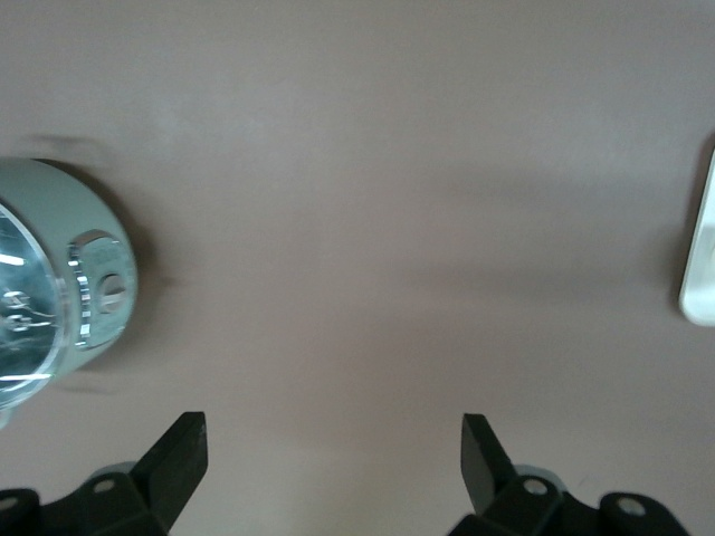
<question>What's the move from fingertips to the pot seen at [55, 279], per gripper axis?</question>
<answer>left 264 millimeters / up 37 millimeters / forward 223 millimeters</answer>
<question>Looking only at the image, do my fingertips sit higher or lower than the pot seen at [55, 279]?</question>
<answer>lower</answer>
